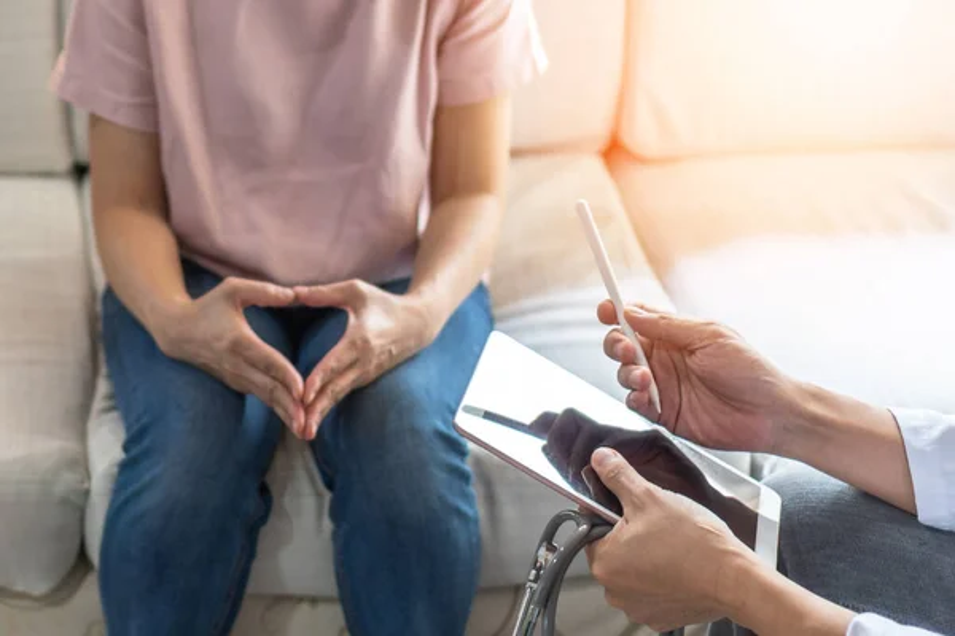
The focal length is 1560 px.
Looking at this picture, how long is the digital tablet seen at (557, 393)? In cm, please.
22.6 cm.

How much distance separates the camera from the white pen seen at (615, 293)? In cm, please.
103.3 cm.

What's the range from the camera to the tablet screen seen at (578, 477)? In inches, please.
39.3 in.

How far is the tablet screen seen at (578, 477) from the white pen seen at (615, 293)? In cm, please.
12.6 cm.

